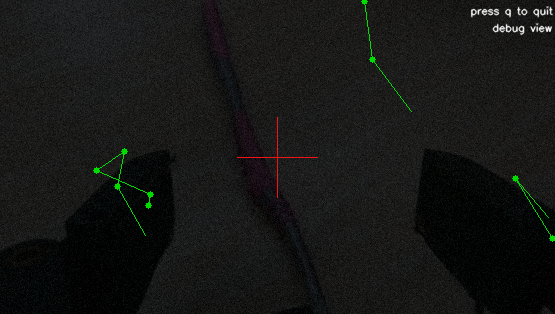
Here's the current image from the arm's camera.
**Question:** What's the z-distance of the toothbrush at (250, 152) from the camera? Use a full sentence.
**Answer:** The camera sees the toothbrush at (250, 152) at a depth of 0.144 m.

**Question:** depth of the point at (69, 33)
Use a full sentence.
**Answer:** From the lens, the point at (69, 33) is about 0.178 m away.

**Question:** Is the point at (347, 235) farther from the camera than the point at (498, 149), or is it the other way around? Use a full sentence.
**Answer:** Comparing how far the point at (347, 235) and the point at (498, 149) are from the camera, the farther is the point at (498, 149).

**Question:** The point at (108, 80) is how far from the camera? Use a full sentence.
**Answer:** Seen from the camera, the point at (108, 80) lies at a depth of 0.164 m.

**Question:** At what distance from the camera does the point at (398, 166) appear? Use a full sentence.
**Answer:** In this image, the depth of the point at (398, 166) is roughly 0.152 m.

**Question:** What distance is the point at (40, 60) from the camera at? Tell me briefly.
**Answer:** The depth at the point at (40, 60) is 0.168 m.

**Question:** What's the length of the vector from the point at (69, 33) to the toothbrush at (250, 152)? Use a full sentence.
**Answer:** The real-world distance between the point at (69, 33) and the toothbrush at (250, 152) is approximately 0.120 m.

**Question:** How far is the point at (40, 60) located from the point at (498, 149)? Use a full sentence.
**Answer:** The distance separating the point at (40, 60) and the point at (498, 149) is roughly 0.219 m.

